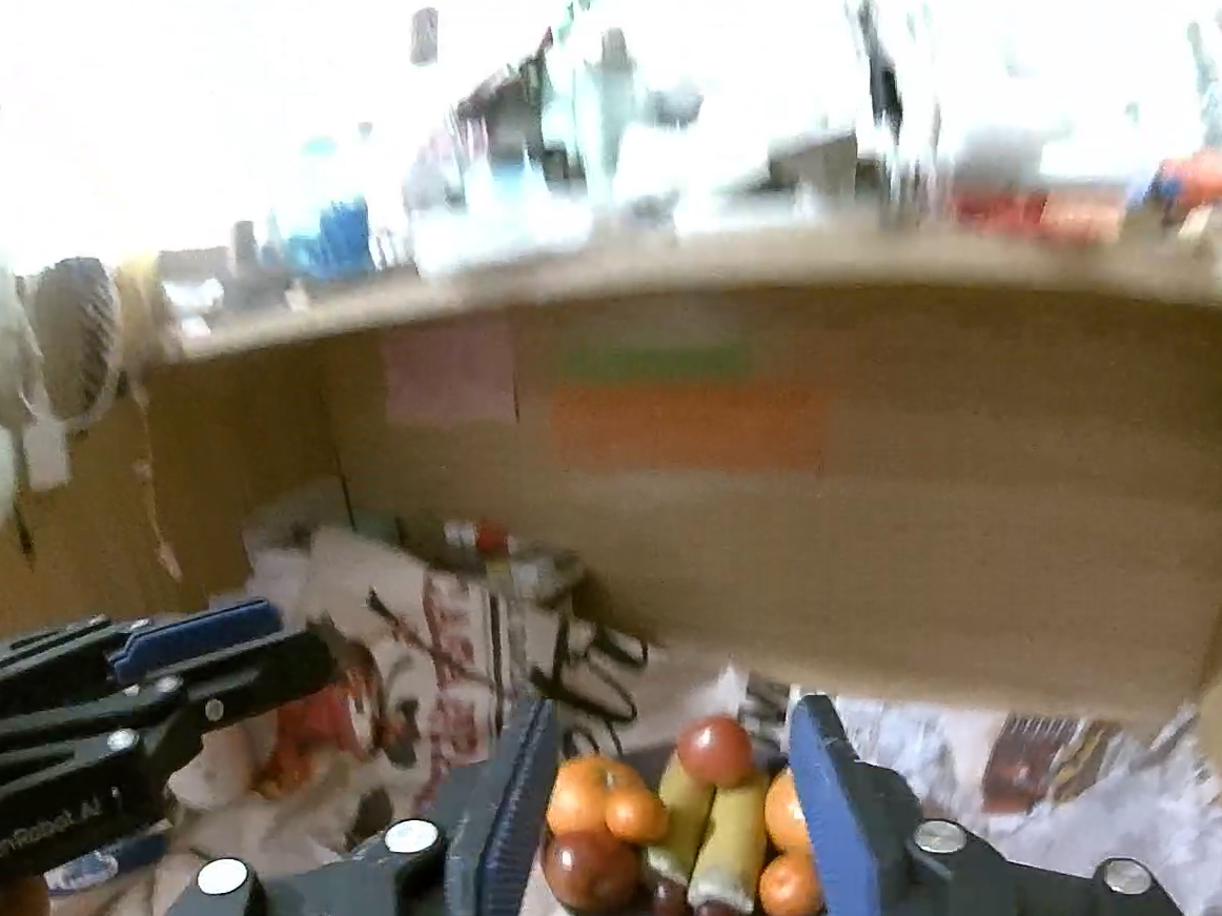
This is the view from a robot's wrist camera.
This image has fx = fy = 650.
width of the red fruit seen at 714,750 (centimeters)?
Something like 4.4cm.

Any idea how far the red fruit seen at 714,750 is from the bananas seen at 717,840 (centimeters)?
5.5cm or so.

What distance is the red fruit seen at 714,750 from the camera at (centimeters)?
Estimated at 37.1cm.

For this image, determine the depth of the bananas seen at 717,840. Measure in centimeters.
Approximately 34.1cm.

